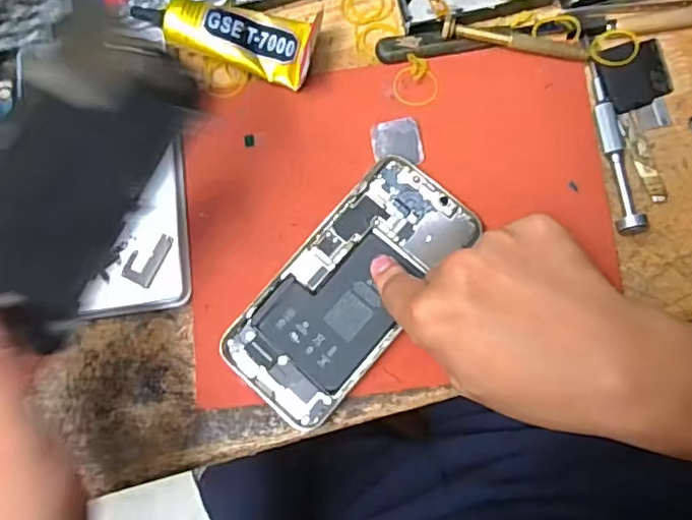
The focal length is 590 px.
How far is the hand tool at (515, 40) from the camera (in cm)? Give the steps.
Edges: (442, 26), (588, 54)
True size across the view: about 9.2 cm
Apparent size = sqrt((588 - 442)^2 + (54 - 26)^2) = 149 px
Depth = focal length * true size / apparent size = 590 * 9.2 / 149 = 36.4 cm
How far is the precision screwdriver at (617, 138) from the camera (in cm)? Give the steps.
Edges: (594, 62), (628, 235)
True size across the view: about 10.5 cm
Apparent size = sqrt((628 - 594)^2 + (235 - 62)^2) = 176 px
Depth = focal length * true size / apparent size = 590 * 10.5 / 176 = 35.2 cm
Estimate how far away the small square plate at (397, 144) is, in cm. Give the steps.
Edges: (370, 141), (422, 141)
True size across the view: about 3.2 cm
Apparent size = 422 - 370 = 52 px
Depth = focal length * true size / apparent size = 590 * 3.2 / 52 = 36.3 cm
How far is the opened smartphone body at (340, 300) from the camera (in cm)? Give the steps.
Edges: (444, 189), (259, 397)
True size across the view: about 16.4 cm
Apparent size = sqrt((444 - 259)^2 + (397 - 189)^2) = 278 px
Depth = focal length * true size / apparent size = 590 * 16.4 / 278 = 34.8 cm
